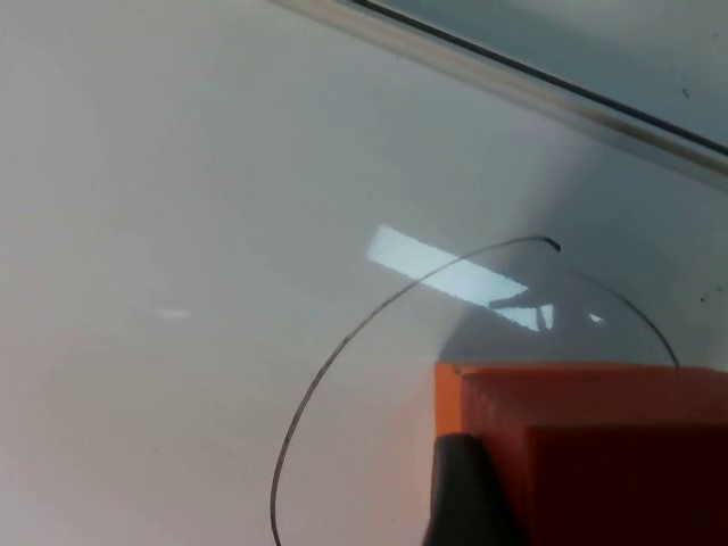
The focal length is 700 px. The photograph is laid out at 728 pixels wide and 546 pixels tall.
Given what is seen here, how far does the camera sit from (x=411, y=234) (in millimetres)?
199

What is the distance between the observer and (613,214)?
203 mm

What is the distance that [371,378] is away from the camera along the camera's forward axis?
196mm

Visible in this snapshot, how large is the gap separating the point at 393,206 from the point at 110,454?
103 millimetres

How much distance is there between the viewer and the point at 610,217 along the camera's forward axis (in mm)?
203

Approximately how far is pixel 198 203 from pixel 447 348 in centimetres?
8.1

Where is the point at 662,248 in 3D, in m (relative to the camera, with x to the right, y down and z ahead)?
(0.085, -0.011, 0.203)

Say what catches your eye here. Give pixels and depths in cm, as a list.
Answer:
- pen circle (342, 377): 19.5 cm

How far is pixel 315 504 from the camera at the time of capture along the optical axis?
0.193 meters

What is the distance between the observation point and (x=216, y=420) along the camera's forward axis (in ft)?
0.634

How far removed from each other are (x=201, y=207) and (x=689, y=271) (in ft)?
0.463

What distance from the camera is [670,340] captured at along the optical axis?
0.202 meters

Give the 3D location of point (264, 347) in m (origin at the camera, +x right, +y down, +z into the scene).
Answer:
(-0.029, 0.017, 0.195)

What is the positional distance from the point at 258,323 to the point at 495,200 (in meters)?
0.076

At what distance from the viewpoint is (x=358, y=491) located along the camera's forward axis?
0.637 feet
